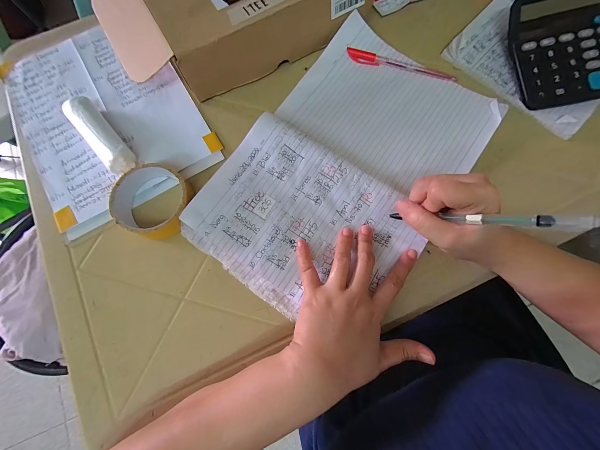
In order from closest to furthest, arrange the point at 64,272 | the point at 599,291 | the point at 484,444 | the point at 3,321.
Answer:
the point at 484,444 < the point at 599,291 < the point at 64,272 < the point at 3,321

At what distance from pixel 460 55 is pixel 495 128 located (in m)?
0.12

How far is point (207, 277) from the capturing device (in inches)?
11.88

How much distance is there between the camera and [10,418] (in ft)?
2.74

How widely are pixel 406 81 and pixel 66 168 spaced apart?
1.514ft

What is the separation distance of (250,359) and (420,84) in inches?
16.07

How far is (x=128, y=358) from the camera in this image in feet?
0.92

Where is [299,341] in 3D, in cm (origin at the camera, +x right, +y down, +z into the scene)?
(0.0, 10.7, 23.8)

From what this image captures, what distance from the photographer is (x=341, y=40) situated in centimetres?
35.9

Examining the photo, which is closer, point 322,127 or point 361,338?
point 361,338

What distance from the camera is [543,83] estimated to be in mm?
327

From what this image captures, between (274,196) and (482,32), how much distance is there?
375 millimetres

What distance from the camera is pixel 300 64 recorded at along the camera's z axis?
0.37m

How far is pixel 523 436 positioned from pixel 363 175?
0.26m

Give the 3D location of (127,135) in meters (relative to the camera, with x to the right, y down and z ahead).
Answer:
(-0.229, -0.118, 0.342)

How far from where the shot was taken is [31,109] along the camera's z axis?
0.35 m

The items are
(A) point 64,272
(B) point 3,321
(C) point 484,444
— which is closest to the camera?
(C) point 484,444

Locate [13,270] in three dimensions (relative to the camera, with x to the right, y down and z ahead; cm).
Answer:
(-68.5, 10.8, 61.8)

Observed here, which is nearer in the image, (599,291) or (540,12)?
(599,291)

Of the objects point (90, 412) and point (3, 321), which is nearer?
point (90, 412)

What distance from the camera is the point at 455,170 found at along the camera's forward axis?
326 millimetres

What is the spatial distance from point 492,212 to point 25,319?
2.952 feet

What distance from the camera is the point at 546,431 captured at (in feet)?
0.59
